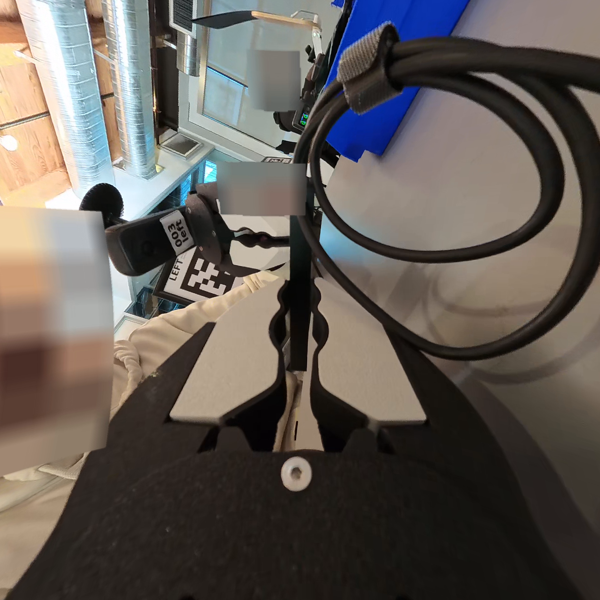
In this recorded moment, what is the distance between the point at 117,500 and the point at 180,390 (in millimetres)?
25

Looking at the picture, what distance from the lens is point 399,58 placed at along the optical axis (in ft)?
0.206

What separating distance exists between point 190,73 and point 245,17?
145.36 inches

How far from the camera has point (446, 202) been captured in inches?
6.80

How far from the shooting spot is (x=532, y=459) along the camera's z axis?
82 mm

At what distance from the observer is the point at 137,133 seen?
3031 millimetres

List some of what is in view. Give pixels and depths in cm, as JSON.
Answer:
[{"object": "grey strap", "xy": [367, 68], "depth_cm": 6.5}, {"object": "hub", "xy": [298, 311], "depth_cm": 13.1}]

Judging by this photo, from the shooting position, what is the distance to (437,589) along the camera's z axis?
3.7cm

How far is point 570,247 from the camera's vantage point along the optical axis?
0.093 m

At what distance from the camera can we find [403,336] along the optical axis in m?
0.086

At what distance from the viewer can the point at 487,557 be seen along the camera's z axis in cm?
4.0

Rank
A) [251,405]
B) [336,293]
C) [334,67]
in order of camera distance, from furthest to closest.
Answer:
[334,67]
[336,293]
[251,405]

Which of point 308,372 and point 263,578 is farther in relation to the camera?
point 308,372

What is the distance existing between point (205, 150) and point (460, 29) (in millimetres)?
5106

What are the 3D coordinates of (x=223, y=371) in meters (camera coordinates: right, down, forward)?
(-0.023, 0.021, 0.075)

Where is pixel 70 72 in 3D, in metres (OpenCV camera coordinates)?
(-1.882, -1.861, 2.061)

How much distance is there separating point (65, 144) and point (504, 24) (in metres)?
3.560

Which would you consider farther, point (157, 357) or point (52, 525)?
point (157, 357)
